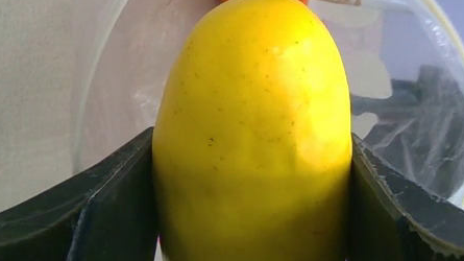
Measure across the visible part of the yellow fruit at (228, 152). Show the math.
True size: about 4.9 cm
Opposite edges: (153, 152), (350, 152)
Size in pixels = 350 - 153 = 197 px
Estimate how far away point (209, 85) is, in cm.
10.3
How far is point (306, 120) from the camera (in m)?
0.10
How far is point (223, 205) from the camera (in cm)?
10.3
